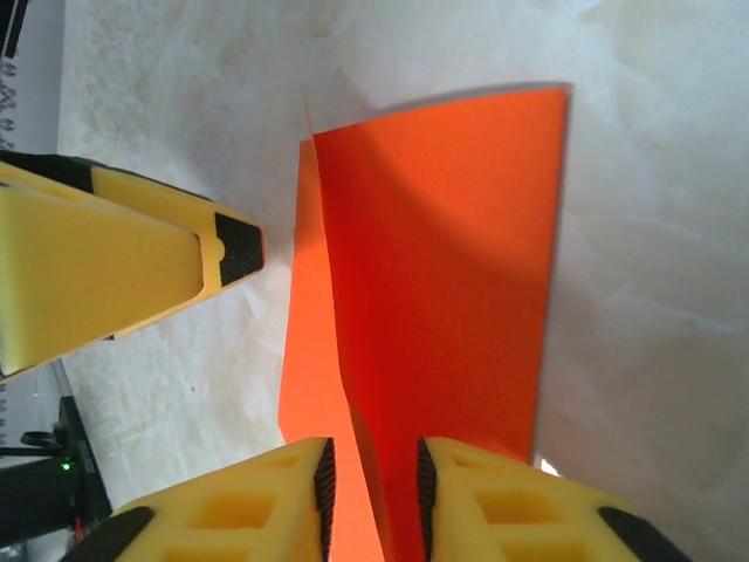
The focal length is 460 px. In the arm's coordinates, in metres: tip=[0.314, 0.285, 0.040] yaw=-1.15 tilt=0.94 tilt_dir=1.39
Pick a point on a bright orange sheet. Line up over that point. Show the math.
Bright orange sheet: at (440, 192)
Where the gripper would land: (462, 432)
Gap right in the image: about -0.005 m
Gap up in the image: about 0.060 m
Image right, in the arm's axes = (cos(yaw), sin(yaw)) = (cos(-1.15), sin(-1.15)) = (0.408, -0.913)
Image up, in the arm's axes = (-sin(yaw), cos(yaw)) = (0.913, 0.408)
Move = gap right * image right + gap up * image up = -0.005 * (0.408, -0.913) + 0.060 * (0.913, 0.408) = (0.053, 0.029) m
New position = tip + move = (0.314, 0.285) + (0.053, 0.029) = (0.367, 0.314) m
Distance to move = sqrt(0.053^2 + 0.029^2) = 0.060 m
Lined up before moving (within 0.02 m)? 0.060 >= 0.02, so no
